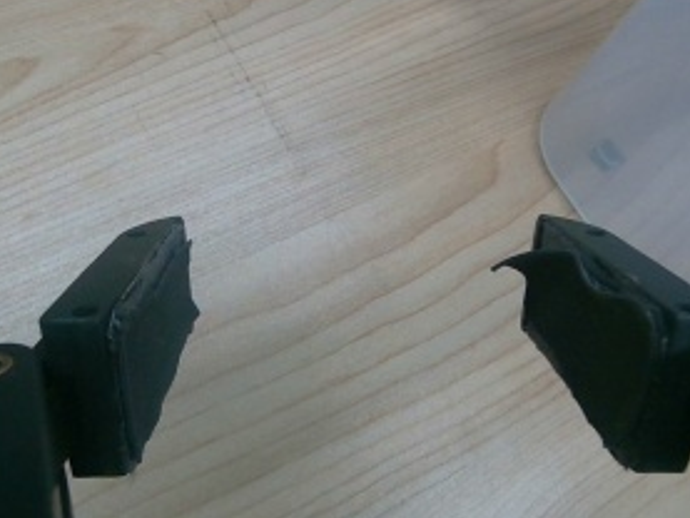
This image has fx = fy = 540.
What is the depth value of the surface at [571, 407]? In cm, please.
The depth is 17.1 cm.

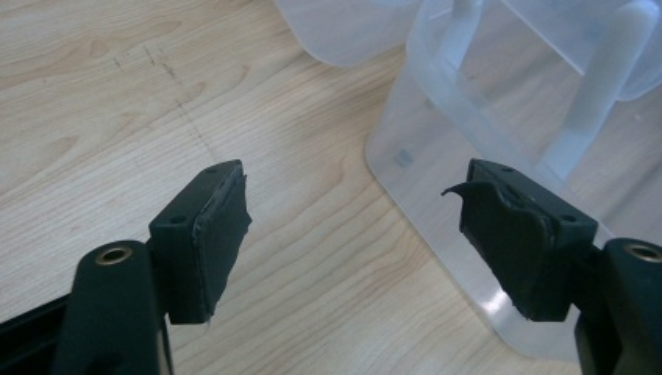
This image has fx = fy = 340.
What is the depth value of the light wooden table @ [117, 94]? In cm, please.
The depth is 21.6 cm.

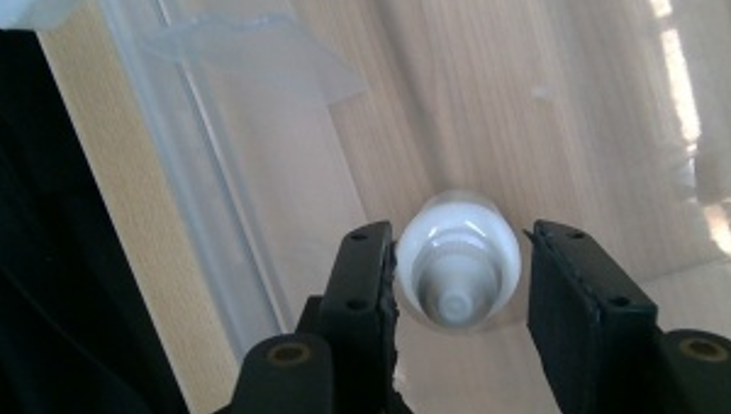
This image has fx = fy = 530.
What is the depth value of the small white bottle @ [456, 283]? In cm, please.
The depth is 9.1 cm.

